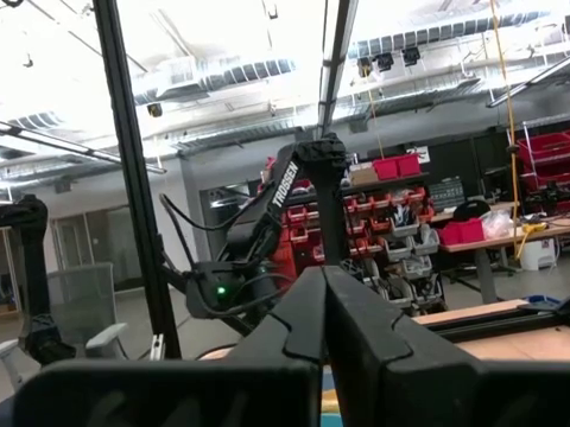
Depth of the spot at pixel column 436, row 31 from the viewer? Give it in metres.
3.65
Compute the depth of the spot at pixel column 430, row 233 in camera coordinates. Give it in metres.
2.23
Distance of the spot at pixel column 426, row 64 from the lens? Give it in metres.
4.34
Estimate depth: the spot at pixel column 546, row 163. Give it in metres.
3.62
